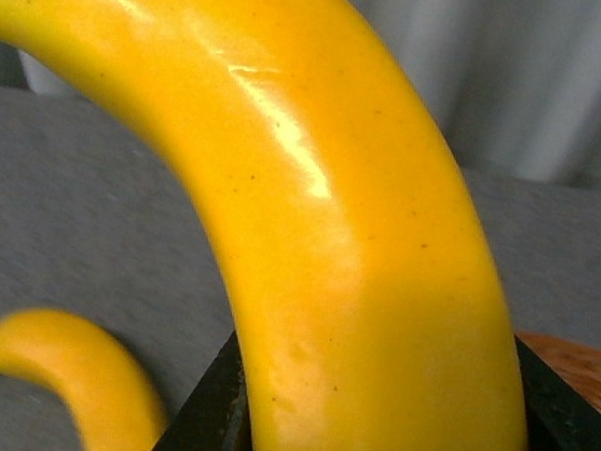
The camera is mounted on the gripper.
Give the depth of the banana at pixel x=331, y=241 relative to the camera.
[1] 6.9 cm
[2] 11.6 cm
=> 1
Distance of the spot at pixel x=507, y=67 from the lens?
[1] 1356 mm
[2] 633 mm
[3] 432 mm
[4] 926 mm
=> 3
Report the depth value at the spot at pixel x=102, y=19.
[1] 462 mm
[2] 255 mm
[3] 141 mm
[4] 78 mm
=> 4
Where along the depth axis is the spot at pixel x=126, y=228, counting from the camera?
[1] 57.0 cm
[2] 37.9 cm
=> 2
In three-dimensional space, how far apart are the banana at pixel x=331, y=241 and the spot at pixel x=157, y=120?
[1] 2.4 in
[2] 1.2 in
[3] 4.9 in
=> 2
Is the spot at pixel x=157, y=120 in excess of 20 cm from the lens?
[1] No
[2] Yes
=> 1
